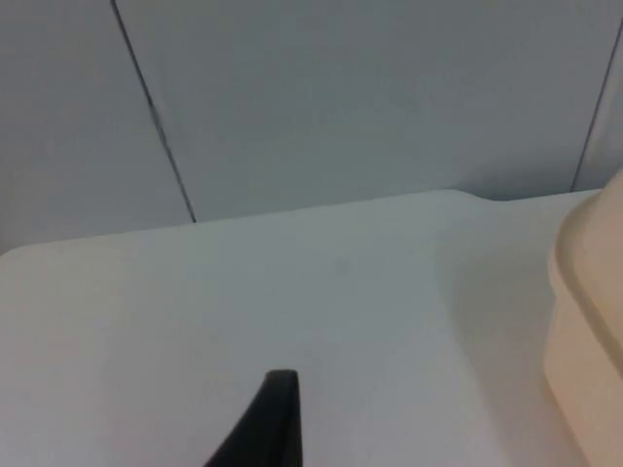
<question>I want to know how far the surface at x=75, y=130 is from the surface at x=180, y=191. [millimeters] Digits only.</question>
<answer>111</answer>
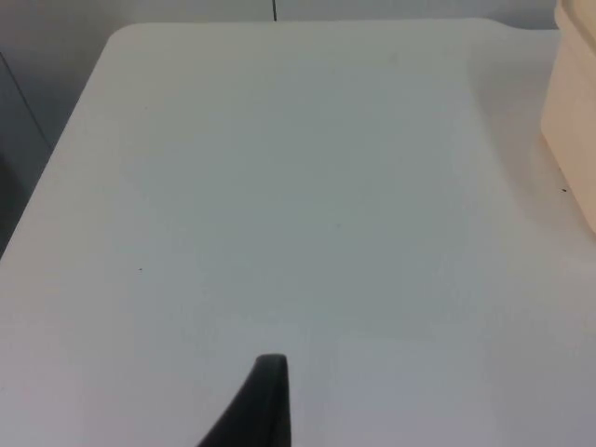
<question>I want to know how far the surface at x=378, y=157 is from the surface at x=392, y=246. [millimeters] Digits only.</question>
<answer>117</answer>
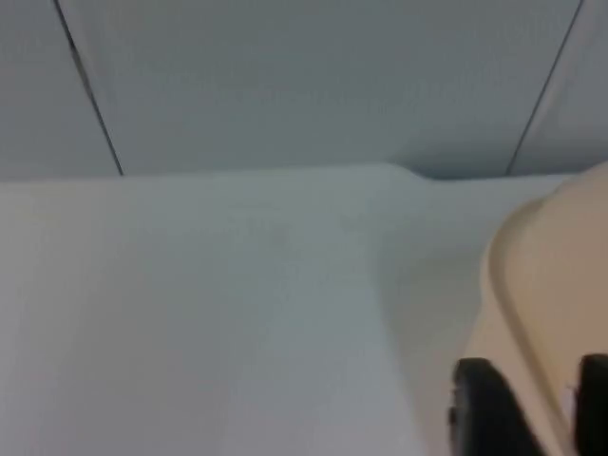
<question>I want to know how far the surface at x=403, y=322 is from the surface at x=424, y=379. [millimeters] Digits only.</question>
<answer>51</answer>
